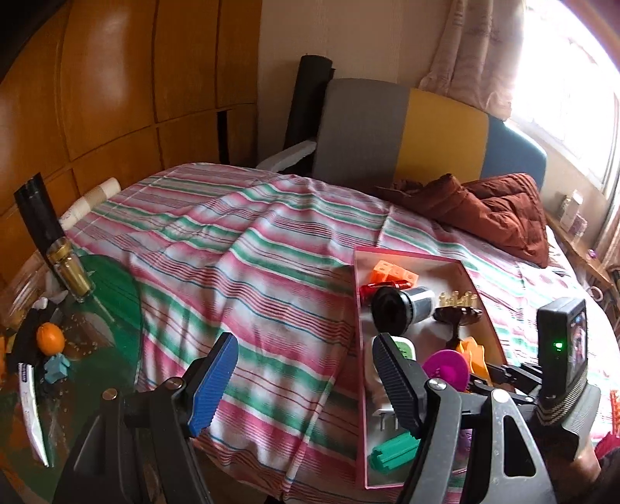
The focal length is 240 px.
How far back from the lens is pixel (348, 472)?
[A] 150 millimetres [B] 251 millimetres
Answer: [A]
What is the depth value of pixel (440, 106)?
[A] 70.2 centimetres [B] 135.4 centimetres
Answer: [A]
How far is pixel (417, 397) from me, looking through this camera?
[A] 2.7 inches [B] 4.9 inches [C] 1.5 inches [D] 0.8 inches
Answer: [A]
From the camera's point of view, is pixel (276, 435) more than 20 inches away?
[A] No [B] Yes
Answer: [A]
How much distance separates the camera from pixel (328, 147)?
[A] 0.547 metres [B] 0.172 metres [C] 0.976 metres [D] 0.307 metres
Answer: [C]
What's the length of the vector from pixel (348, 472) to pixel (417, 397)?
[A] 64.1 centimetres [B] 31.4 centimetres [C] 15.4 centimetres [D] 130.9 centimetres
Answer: [C]
